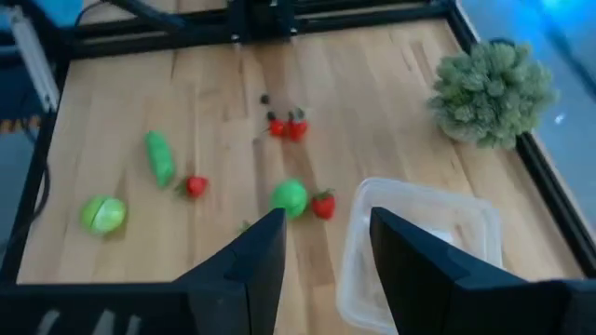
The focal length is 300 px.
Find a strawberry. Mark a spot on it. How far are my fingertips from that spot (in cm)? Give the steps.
Where the fingertips would meet: at (332, 221), depth ≈ 10.9 cm
Strawberry: at (323, 199), depth ≈ 39.8 cm
Forward = object depth - fingertip depth = 39.8 - 10.9 = 28.9 cm
Right of the fingertips ≈ 1.7 cm
Down from the fingertips ≈ 2.1 cm
Total distance = √(forward² + right² + down²) = √(28.9² + 1.7² + 2.1²) = 29.0 cm
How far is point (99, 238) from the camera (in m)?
0.41
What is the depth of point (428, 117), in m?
0.48
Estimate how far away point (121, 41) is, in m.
0.54
